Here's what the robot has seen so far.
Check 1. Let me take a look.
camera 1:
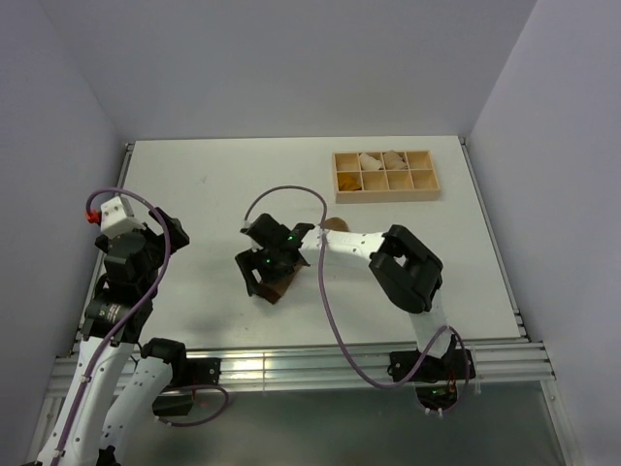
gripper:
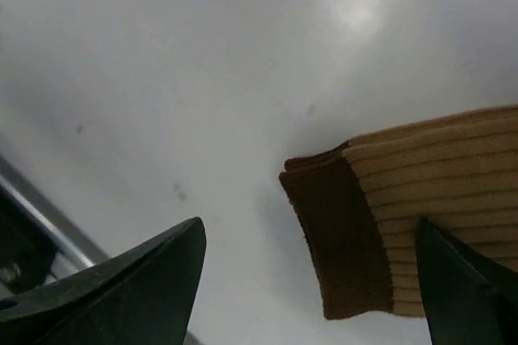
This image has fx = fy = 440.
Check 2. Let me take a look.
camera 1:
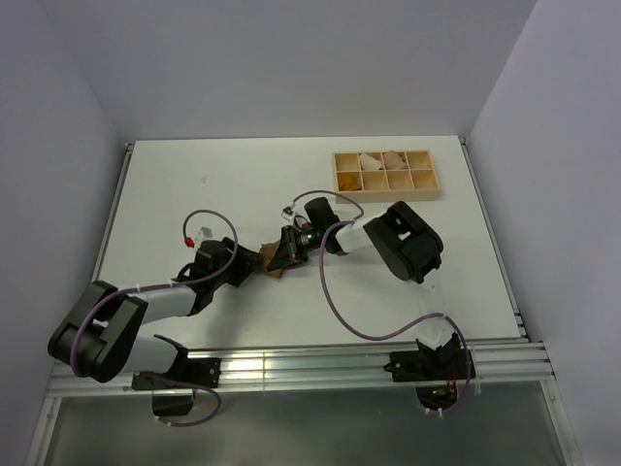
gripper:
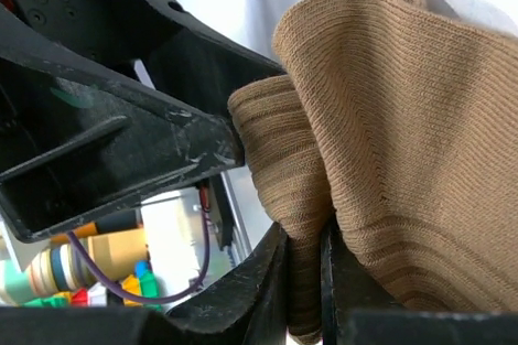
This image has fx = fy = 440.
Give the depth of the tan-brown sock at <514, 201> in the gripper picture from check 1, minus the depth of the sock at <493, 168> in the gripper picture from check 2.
5.1 centimeters
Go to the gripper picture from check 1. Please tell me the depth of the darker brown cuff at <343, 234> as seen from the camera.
16.8 centimeters
